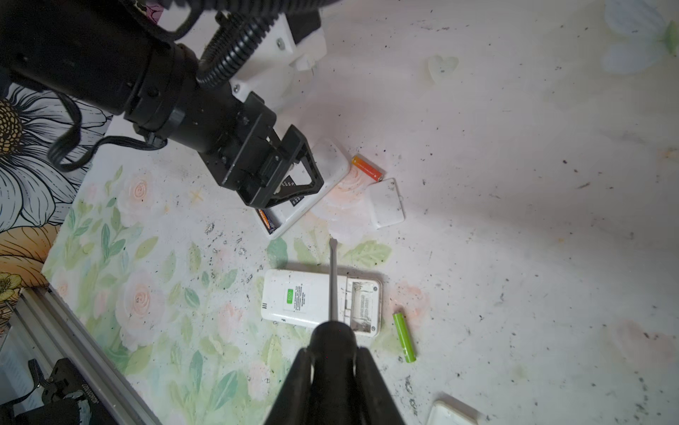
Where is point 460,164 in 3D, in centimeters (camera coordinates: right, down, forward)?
(13.5, -6.0, 25.1)

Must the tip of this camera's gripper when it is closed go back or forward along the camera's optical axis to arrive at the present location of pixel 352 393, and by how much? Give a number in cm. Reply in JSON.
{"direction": "back", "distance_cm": 2.2}

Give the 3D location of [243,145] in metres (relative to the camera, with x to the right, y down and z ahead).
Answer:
(-0.067, -0.056, 0.177)

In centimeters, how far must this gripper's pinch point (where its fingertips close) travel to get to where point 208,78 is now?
16.9

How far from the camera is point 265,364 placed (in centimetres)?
28.4

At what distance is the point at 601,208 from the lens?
0.678ft

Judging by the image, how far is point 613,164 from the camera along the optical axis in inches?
8.24

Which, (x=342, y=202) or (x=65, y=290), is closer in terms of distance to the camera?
(x=342, y=202)

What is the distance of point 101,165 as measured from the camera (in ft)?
1.555

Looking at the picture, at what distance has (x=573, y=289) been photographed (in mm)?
203

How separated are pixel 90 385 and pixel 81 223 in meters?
0.278

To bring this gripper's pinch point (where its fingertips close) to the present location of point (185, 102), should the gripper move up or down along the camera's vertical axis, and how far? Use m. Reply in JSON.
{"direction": "up", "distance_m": 0.127}

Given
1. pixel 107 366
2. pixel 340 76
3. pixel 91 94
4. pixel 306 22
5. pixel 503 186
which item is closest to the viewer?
pixel 91 94

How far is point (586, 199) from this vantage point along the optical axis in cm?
21.1

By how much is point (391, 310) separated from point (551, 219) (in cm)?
16.7

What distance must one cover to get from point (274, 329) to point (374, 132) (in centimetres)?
25.4

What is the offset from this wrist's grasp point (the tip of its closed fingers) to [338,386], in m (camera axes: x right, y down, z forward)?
(0.003, -0.005, -0.022)

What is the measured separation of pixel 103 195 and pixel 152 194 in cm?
13.7

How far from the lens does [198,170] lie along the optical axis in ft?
1.246

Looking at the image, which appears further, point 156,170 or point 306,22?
point 156,170

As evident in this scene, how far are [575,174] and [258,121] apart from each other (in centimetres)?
28.1

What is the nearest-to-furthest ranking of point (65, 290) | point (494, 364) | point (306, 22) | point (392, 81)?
point (306, 22) → point (494, 364) → point (392, 81) → point (65, 290)

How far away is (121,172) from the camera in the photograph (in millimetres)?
447

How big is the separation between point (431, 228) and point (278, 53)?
20.8 centimetres

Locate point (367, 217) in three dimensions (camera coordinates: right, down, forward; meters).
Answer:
(0.039, -0.007, 0.274)

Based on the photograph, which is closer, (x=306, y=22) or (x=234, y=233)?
(x=306, y=22)

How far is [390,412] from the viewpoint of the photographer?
6.3cm
